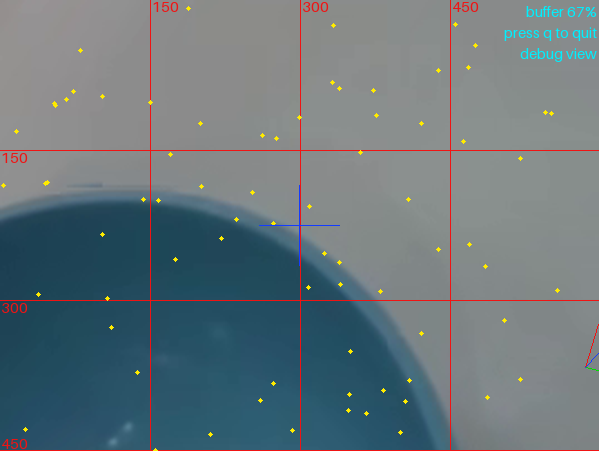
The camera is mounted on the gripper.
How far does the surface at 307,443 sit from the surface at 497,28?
It comes to 4.8 inches.
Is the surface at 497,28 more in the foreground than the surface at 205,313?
nope
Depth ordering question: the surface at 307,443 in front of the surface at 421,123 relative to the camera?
yep
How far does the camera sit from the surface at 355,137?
Looks like 12.9 inches.
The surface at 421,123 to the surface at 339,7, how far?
About 1.9 inches apart.
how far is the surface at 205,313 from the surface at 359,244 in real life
Estimated: 2.3 inches.
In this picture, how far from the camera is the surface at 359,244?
Close to 12.2 inches.
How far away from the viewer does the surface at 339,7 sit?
Roughly 13.9 inches.
